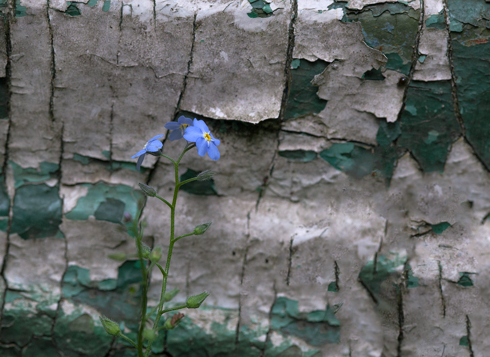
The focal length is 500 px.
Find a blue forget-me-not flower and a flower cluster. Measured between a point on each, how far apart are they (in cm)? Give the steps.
Blue forget-me-not flower: pixel (203, 139), depth ≈ 9.6 cm
Flower cluster: pixel (186, 133), depth ≈ 9.7 cm
Gap across the image ≈ 0.4 cm
Depth gap = 9.7 - 9.6 = 0.1 cm
Total distance = sqrt(gap across the image^2 + depth gap^2) = sqrt(0.4^2 + 0.1^2) = 0.4 cm
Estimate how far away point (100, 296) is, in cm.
13.0
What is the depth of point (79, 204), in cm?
13.0
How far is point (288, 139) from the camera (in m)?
0.126
